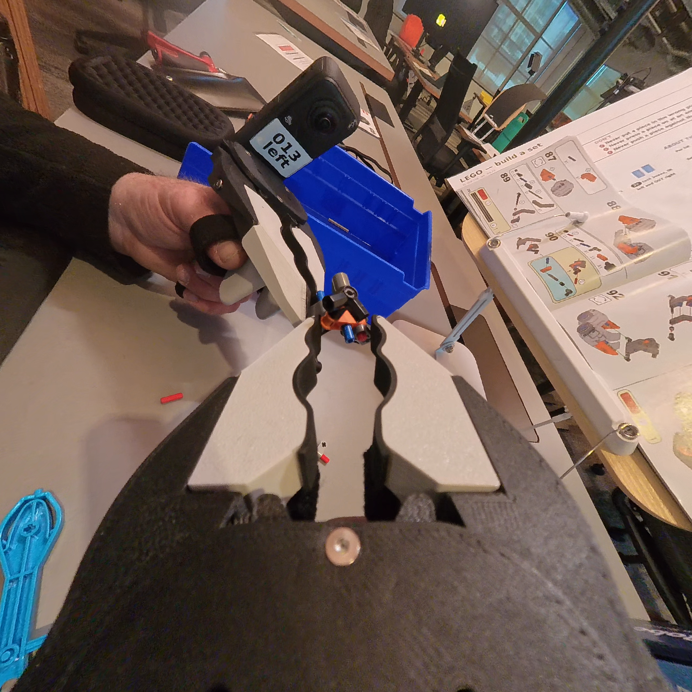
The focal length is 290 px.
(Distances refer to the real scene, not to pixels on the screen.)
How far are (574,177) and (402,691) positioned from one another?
1.386 ft

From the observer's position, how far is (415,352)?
0.105 meters

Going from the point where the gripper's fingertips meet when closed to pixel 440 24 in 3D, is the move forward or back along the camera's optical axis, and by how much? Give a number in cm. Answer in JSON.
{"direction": "forward", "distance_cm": 425.5}

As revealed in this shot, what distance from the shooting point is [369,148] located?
851 mm

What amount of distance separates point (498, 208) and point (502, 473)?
342 mm

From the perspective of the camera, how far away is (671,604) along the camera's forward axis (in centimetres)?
90.3

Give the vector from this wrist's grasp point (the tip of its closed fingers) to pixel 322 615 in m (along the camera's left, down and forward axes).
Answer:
(0.004, 0.054, -0.110)

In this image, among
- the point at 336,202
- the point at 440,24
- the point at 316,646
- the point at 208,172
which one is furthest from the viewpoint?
the point at 440,24

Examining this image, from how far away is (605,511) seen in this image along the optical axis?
1.526m

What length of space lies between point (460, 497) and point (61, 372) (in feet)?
0.932

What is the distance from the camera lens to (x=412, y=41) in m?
4.515

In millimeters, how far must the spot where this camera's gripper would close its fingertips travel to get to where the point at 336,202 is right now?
397

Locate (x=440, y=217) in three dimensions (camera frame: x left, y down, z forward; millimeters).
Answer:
(-262, -355, 802)

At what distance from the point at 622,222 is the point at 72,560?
496 millimetres

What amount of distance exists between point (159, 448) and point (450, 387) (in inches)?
3.17

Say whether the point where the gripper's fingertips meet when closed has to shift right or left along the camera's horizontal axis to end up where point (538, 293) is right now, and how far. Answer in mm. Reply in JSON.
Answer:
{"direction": "right", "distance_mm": 176}

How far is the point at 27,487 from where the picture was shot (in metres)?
0.179

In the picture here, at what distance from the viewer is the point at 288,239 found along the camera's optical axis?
20.4 cm

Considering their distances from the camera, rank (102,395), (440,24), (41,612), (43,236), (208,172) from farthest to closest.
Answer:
(440,24)
(208,172)
(43,236)
(102,395)
(41,612)

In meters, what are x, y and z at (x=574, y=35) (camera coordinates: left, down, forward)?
(-3.928, -5.327, 4.987)

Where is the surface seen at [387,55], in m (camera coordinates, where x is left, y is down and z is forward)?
(-0.614, -4.285, 4.280)

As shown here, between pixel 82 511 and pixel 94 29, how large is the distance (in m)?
3.021

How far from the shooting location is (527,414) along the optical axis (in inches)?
18.80

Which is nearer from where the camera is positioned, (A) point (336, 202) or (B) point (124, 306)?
(B) point (124, 306)

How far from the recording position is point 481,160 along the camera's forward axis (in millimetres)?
2304

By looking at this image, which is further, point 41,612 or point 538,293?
point 538,293

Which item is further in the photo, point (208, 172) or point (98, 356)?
point (208, 172)
